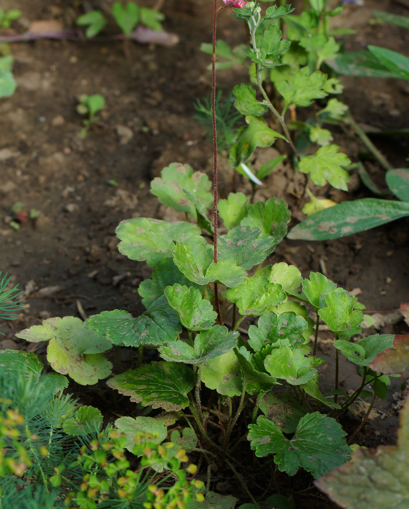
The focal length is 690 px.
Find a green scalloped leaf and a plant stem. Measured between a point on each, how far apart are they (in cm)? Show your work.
Green scalloped leaf: pixel (304, 444), depth ≈ 40.1 cm
Plant stem: pixel (264, 93), depth ≈ 48.6 cm
Difference in the image plane ≈ 22.3 cm
Depth difference = 48.6 - 40.1 = 8.5 cm
Distance = √(difference in the image plane² + depth difference²) = √(22.3² + 8.5²) = 23.9 cm
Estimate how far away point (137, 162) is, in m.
0.699
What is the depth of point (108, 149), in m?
0.719
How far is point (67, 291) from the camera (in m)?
0.582
